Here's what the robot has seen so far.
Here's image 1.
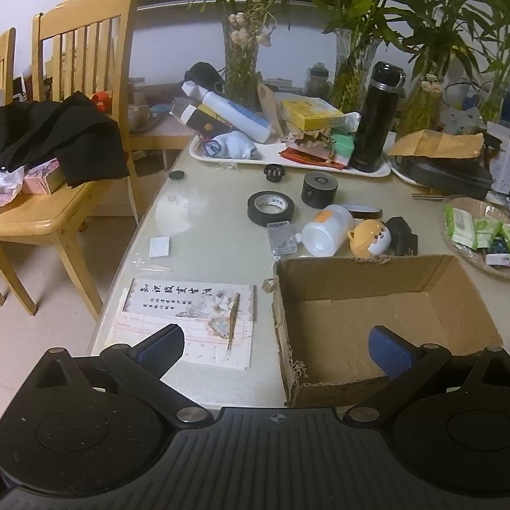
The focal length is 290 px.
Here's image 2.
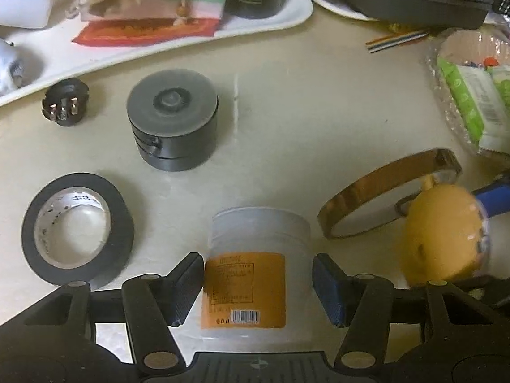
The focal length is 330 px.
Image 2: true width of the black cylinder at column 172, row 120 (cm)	5.4
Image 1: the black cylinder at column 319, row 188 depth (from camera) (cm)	45.2
